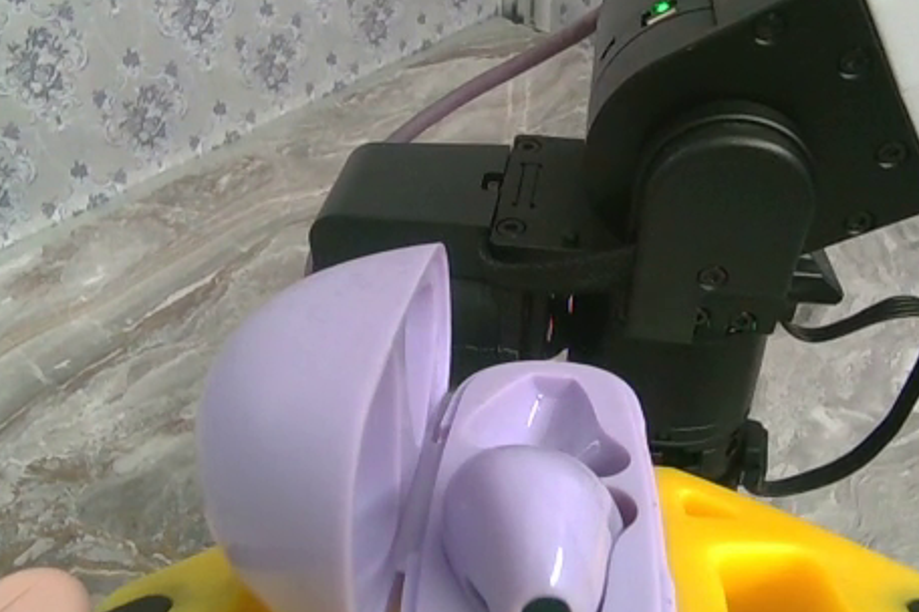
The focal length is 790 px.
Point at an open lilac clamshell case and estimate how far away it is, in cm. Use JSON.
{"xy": [325, 443], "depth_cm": 5.4}
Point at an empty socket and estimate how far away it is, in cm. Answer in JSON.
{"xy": [565, 409], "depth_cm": 7.5}
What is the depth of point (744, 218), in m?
0.154
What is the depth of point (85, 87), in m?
0.535
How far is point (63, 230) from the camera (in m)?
0.521
